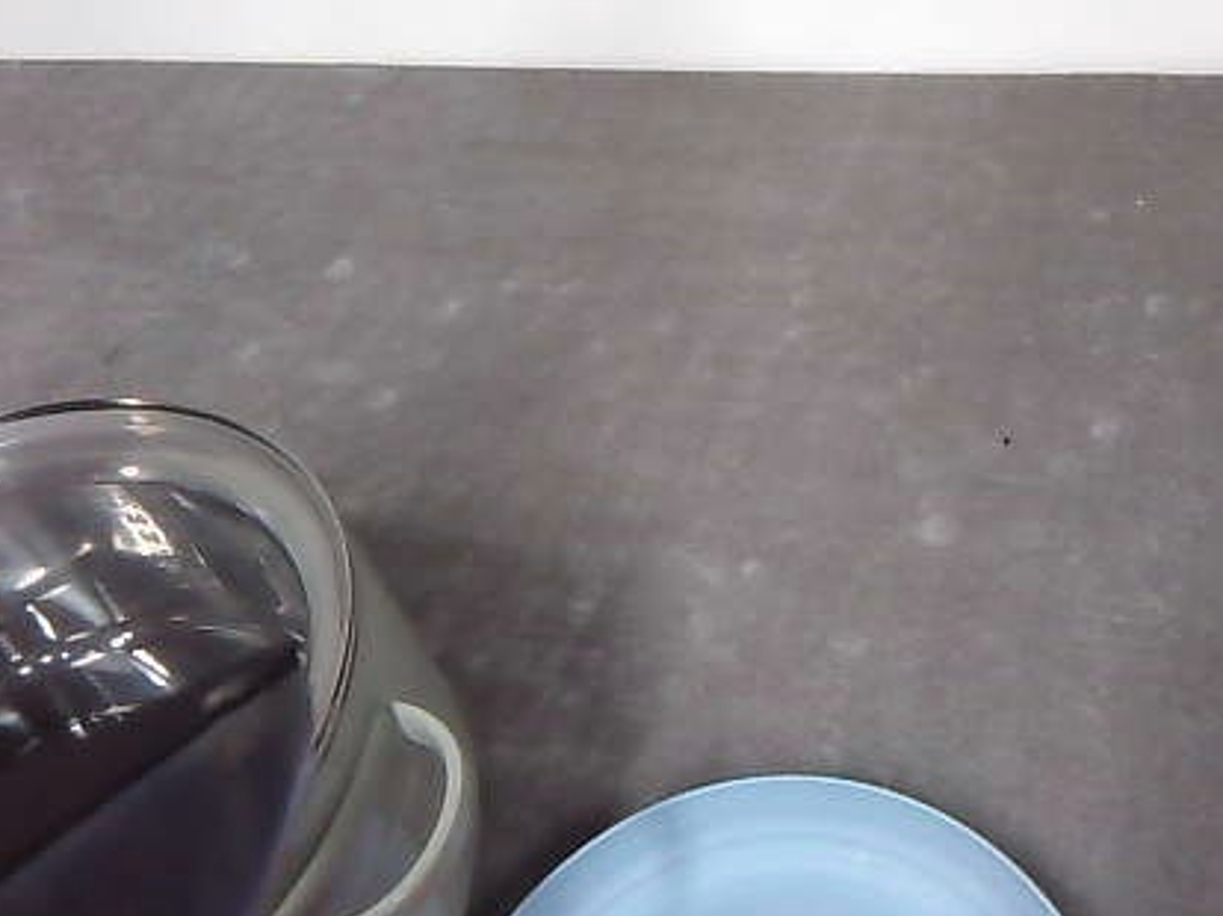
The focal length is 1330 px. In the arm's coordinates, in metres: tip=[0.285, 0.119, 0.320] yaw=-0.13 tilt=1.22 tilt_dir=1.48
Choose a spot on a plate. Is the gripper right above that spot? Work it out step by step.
Plate: pixel (698, 896)
Spot straight below the gripper: below the picture
Offset right in the picture ≈ -0.053 m
Offset up in the picture ≈ 0.140 m
Picture right, in the arm's axes = (cos(yaw), sin(yaw)) = (cos(-0.13), sin(-0.13)) = (0.992, -0.130)
Picture up, in the arm's axes = (-sin(yaw), cos(yaw)) = (0.130, 0.992)
Move = offset right × picture right + offset up × picture up = -0.053 × (0.992, -0.130) + 0.140 × (0.130, 0.992) = (-0.034, 0.146) m
New position = tip + move = (0.285, 0.119) + (-0.034, 0.146) = (0.251, 0.265) m
Length of the move = √((-0.034)² + 0.146²) = 0.150 m
Lined up (within 0.02 m)? 0.150 ≥ 0.02, so no
